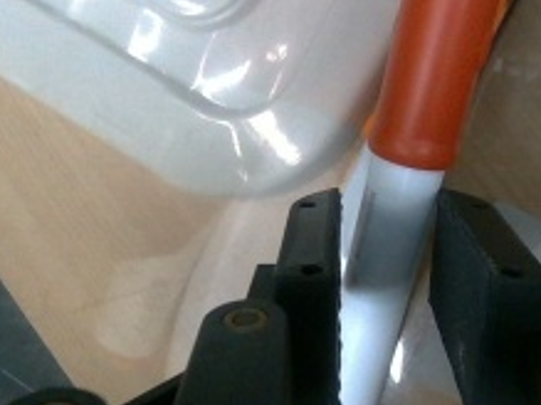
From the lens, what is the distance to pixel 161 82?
5.66 inches

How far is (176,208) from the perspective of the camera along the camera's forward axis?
0.157 meters

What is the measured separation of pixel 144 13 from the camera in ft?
0.467

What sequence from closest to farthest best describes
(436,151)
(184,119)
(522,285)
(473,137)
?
(522,285)
(436,151)
(473,137)
(184,119)

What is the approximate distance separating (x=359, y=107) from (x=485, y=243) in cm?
5.5

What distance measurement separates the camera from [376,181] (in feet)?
0.308

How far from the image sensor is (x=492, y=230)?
0.080 m

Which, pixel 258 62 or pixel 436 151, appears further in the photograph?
pixel 258 62

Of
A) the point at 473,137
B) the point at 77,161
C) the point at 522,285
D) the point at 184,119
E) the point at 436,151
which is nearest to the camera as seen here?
the point at 522,285

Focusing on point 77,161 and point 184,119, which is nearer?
point 184,119

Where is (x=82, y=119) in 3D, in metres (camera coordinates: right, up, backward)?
(-0.051, 0.023, -0.155)

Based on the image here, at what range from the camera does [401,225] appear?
0.094 metres

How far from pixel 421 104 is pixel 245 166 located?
0.060 meters

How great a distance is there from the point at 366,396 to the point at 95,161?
104mm

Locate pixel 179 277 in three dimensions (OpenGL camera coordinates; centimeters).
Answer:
(-2.6, -2.2, -16.1)

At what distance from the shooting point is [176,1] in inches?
5.45

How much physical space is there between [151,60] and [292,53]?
0.039 meters

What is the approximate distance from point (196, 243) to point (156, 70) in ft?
0.158

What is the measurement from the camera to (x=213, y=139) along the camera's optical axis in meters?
0.140

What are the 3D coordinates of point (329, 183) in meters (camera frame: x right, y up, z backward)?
(0.016, 0.005, -0.138)

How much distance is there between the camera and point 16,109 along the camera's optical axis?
0.171m

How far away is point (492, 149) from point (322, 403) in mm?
75

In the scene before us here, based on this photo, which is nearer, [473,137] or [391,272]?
[391,272]
